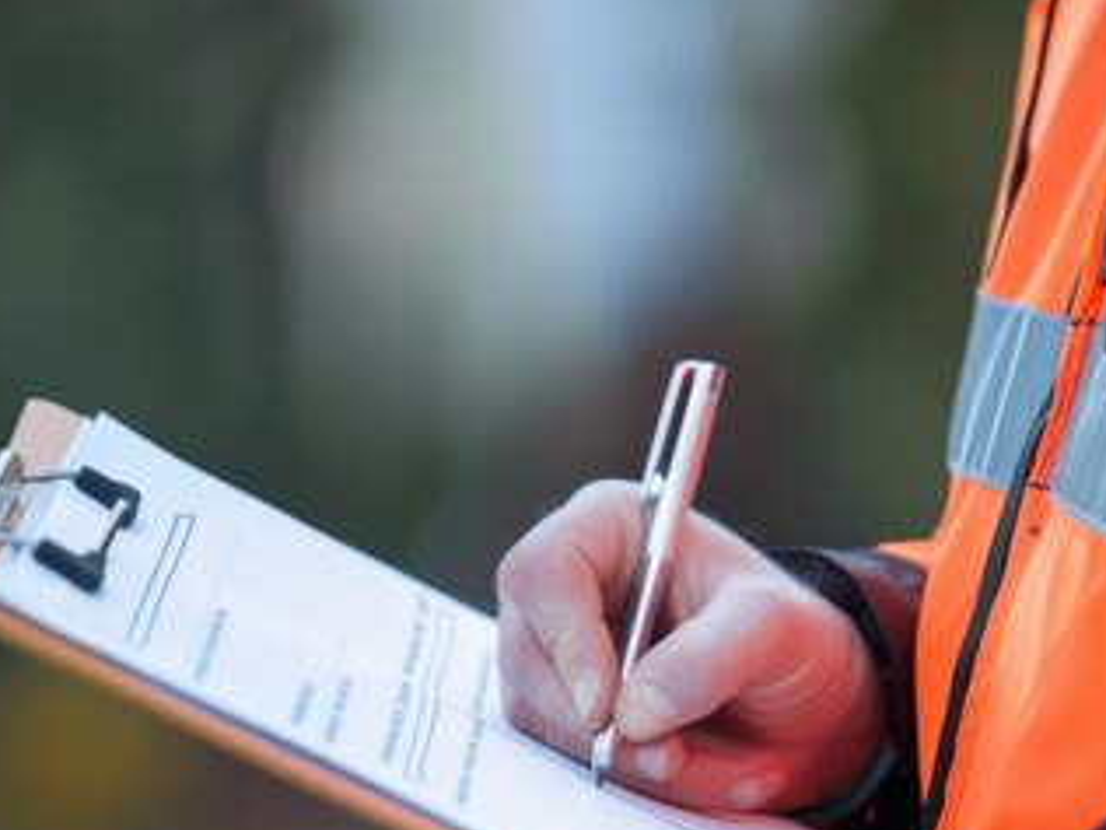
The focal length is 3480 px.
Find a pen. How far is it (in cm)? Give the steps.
Location: (663, 513)
Edge pixels: (600, 782), (701, 362)
Size in pixels = √((701 - 600)² + (782 - 362)²) = 432 px
Actual size ≈ 14.8 cm
Distance = focal length × actual size / size in pixels = 3480 × 14.8 / 432 = 119.2 cm
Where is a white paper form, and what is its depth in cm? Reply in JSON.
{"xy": [337, 670], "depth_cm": 107.4}
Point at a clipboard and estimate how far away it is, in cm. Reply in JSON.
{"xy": [281, 758], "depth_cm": 95.7}
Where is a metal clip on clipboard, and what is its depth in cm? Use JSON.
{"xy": [5, 509], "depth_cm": 103.8}
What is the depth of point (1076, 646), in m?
1.03
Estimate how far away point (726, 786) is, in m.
1.19
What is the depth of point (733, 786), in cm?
119.7
